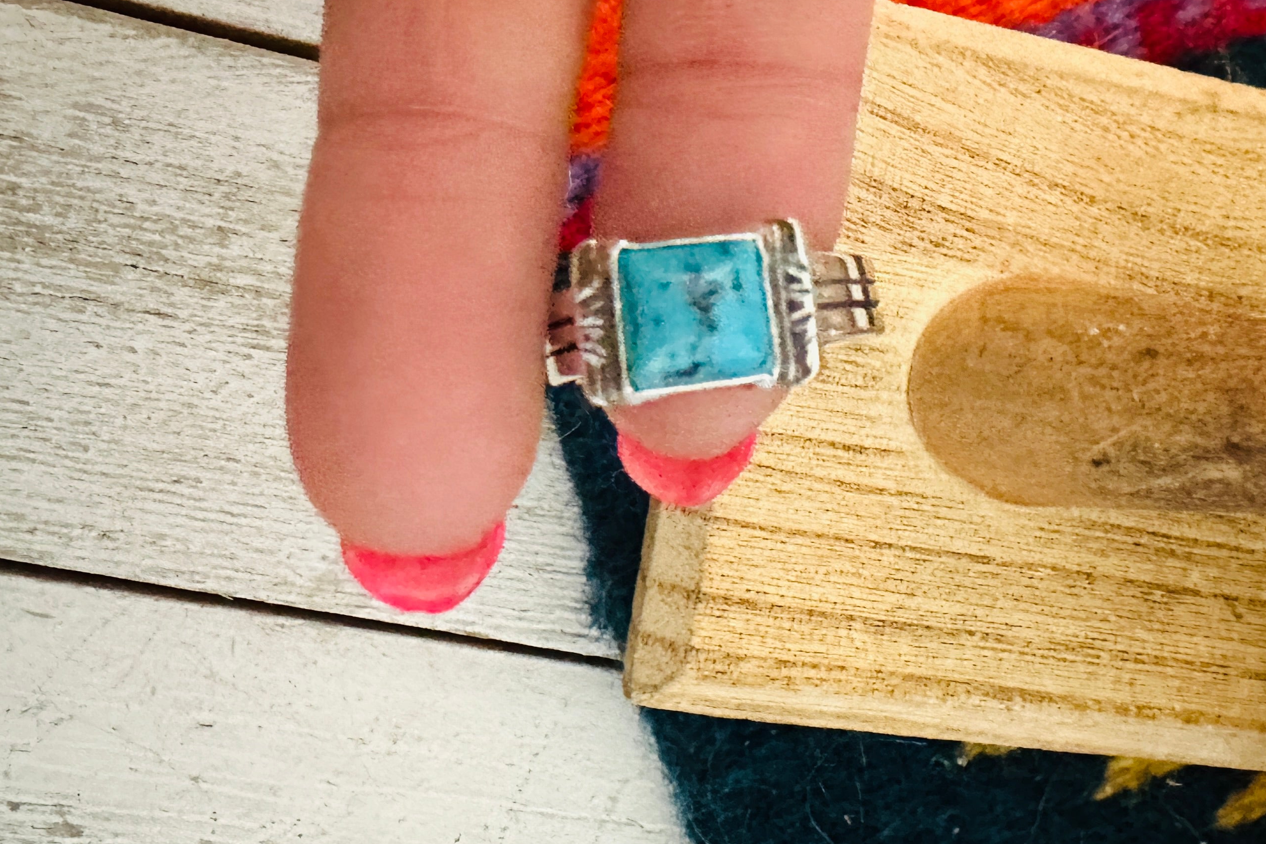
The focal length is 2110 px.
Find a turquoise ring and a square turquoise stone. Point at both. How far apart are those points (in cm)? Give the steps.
Turquoise ring: at (700, 315), depth ≈ 12.0 cm
Square turquoise stone: at (694, 315), depth ≈ 12.0 cm
Gap across the image ≈ 0.0 cm
Depth gap = 12.0 - 12.0 = 0.0 cm
Straight-line distance = sqrt(gap across the image^2 + depth gap^2) = sqrt(0.0^2 + 0.0^2) = 0.0 cm
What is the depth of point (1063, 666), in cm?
17.0
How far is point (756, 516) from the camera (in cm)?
16.2
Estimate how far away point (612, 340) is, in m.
0.120
